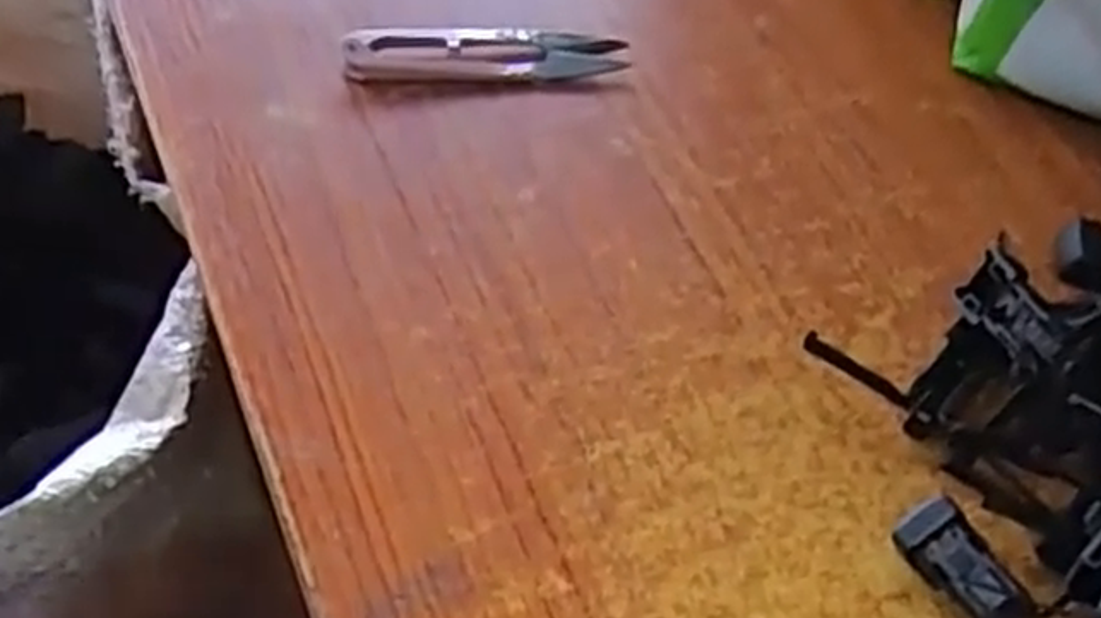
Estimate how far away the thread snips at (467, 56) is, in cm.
46.2
